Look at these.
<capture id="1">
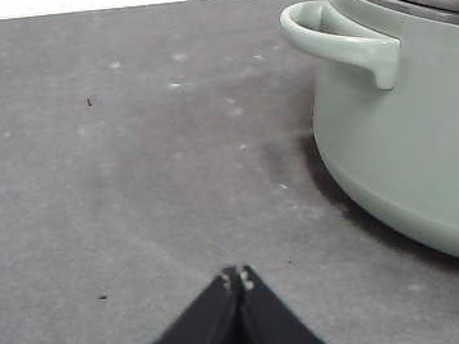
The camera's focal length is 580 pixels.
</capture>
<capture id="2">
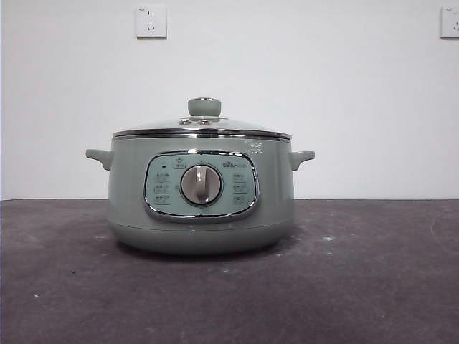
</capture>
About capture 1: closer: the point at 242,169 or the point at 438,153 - The point at 438,153
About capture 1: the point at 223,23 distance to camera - 0.687 metres
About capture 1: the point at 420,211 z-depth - 0.287 metres
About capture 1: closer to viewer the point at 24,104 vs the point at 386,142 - The point at 386,142
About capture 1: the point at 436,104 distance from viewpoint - 0.259 metres
